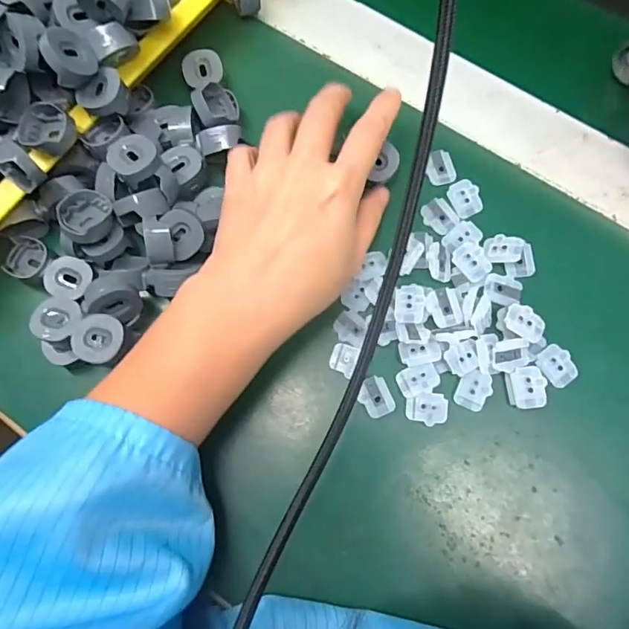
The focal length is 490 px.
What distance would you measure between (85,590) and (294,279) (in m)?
0.151

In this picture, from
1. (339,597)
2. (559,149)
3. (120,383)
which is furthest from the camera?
(559,149)

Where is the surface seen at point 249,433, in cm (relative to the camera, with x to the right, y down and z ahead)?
(-3.6, 6.6, 26.9)

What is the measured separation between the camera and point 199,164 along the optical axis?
11.27 inches

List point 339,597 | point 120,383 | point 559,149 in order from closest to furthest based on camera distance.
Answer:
point 120,383 → point 339,597 → point 559,149

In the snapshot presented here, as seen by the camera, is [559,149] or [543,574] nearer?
[543,574]

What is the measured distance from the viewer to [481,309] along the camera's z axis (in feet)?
0.863

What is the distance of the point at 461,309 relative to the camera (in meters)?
0.267

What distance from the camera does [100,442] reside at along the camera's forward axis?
7.83 inches

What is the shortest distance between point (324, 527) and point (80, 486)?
12.5cm

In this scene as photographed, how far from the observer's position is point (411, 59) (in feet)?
1.052

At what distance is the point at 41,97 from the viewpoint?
10.74 inches

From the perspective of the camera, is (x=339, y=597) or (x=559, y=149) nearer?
(x=339, y=597)

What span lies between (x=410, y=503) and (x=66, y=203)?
246 mm

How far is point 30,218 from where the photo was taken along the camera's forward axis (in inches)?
11.06

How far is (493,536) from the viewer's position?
249 millimetres

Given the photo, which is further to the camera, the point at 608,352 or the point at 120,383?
the point at 608,352

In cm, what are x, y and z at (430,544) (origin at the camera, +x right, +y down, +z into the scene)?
(6.0, 11.9, 25.1)

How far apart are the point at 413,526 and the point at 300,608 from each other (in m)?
0.070

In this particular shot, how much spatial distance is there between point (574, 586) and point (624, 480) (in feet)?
0.194

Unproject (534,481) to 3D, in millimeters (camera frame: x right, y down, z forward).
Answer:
(115, 87, 254)

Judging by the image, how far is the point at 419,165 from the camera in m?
0.175

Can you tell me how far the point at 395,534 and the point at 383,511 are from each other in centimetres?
1.3
